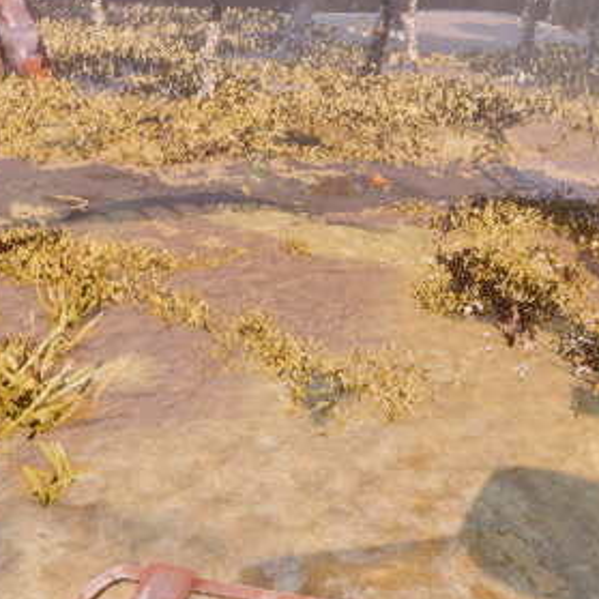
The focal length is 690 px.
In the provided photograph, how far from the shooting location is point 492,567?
7.59 m

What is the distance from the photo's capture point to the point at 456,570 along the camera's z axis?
7.55m

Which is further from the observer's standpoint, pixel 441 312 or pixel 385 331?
pixel 441 312

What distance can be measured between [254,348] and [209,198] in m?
10.3

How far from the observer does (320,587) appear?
7.29 meters

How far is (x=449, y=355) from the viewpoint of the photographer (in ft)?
38.4

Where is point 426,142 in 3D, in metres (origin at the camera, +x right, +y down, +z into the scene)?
(5.96, -7.38, 30.94)

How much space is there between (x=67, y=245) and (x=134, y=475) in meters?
6.82

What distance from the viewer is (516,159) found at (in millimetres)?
30933

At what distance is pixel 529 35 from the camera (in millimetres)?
59941

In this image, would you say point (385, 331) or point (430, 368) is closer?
point (430, 368)

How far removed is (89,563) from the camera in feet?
24.2

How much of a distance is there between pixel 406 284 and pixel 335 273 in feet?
4.89

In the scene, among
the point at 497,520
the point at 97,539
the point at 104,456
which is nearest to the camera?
the point at 97,539

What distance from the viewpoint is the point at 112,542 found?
25.0 feet

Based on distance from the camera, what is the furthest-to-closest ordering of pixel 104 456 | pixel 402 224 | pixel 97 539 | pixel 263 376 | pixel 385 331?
pixel 402 224 → pixel 385 331 → pixel 263 376 → pixel 104 456 → pixel 97 539

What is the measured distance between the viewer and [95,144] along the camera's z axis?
24.4 m

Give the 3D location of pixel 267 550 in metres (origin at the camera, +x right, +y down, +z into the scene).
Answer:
(-0.26, 2.42, 7.66)

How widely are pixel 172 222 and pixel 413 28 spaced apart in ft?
180

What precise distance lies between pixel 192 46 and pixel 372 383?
5567 cm

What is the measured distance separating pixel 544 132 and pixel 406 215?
1667 cm

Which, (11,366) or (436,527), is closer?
(436,527)

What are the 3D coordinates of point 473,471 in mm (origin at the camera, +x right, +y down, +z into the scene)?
(2221, 2063, 8996)
